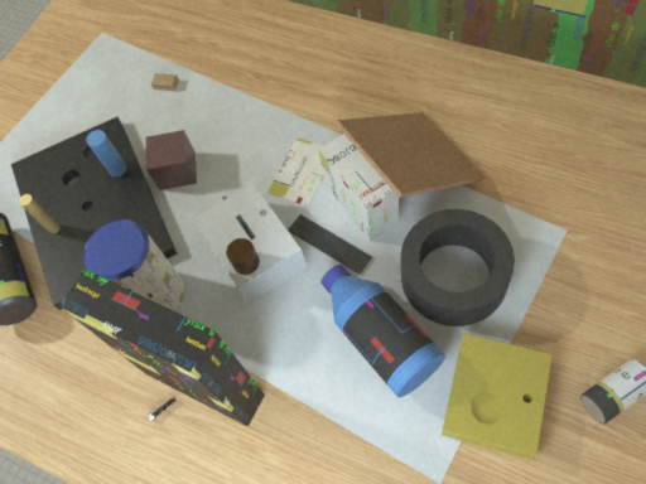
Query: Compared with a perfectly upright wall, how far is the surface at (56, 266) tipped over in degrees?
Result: ~90°
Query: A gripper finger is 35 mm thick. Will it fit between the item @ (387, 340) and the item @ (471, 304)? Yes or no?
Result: no
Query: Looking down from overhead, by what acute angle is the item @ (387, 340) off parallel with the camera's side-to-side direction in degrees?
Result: ~52°
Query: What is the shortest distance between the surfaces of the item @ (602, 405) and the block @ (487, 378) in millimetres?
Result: ~32 mm
